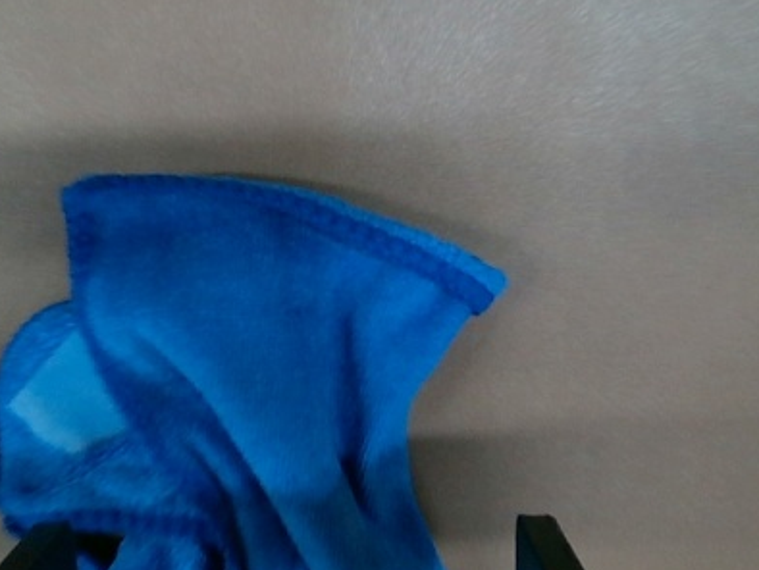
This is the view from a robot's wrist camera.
From the fingertips, the distance to the blue rag comes to 3 centimeters.
